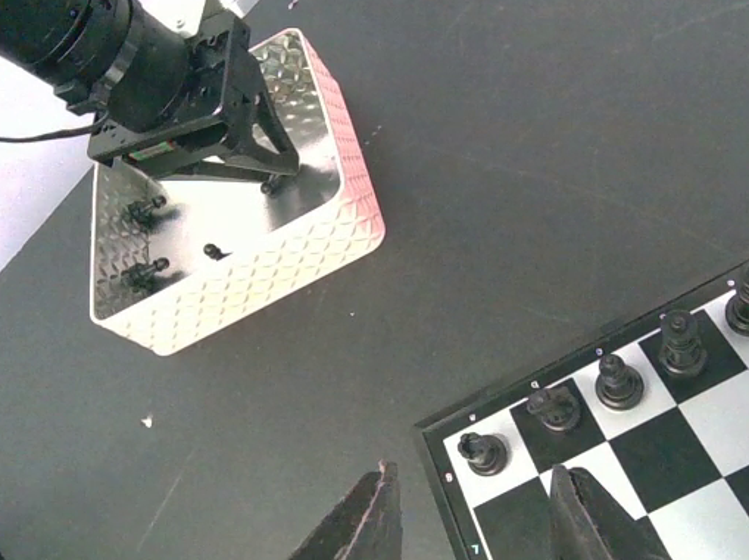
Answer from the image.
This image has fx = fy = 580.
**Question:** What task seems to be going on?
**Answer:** Moving chess pieces between a bin and a chessboard

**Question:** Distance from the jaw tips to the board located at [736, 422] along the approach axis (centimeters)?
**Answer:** 10.9 centimeters

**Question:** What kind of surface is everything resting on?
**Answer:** A dark grey, scuffed flat surface

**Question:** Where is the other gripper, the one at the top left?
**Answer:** It is reaching into the open bin with the textured sides.

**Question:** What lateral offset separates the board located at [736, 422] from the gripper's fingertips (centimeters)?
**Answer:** right by 10.3 centimeters

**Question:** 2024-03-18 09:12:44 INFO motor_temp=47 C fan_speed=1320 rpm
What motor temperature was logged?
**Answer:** The logged motor temperature was 47 C.

